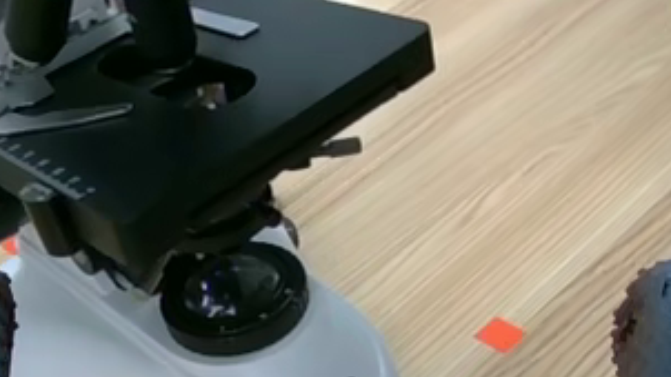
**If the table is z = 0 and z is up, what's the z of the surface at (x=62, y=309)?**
2.5 inches

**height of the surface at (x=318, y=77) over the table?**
7.3 inches

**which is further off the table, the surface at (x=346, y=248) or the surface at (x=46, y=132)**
The surface at (x=46, y=132)

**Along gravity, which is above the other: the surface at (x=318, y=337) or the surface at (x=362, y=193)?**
The surface at (x=318, y=337)

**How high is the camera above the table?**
12.6 inches

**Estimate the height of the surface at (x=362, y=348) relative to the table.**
2.3 inches

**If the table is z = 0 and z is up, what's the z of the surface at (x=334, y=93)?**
7.2 inches

